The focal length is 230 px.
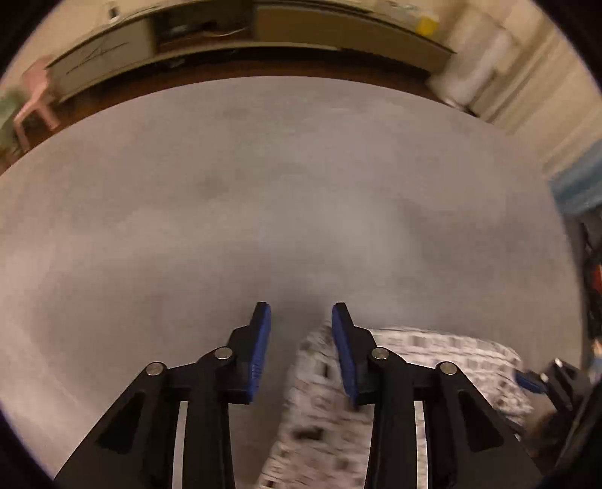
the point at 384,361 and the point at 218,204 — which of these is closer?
the point at 384,361

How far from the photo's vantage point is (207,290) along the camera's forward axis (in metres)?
0.141

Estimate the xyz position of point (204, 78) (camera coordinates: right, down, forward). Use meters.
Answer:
(-0.482, -0.882, 0.901)

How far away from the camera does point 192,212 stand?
16.1 centimetres

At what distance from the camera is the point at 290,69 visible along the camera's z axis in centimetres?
96.3

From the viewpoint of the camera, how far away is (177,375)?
0.216ft

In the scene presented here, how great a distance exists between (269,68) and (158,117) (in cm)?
110.3

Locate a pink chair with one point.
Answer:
[36, 98]

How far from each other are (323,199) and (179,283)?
0.397 feet

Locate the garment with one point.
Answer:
(324, 395)

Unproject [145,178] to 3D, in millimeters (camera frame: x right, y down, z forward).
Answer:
(-133, -60, 166)

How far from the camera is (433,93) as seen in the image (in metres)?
1.118

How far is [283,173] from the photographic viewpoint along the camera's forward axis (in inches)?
7.12

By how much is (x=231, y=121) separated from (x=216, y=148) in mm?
38

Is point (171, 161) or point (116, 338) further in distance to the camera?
point (171, 161)

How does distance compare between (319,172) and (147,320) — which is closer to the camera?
(147,320)

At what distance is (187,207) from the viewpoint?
0.529 feet

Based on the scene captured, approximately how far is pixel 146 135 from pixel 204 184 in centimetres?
10.5

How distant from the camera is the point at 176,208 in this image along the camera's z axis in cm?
16.0
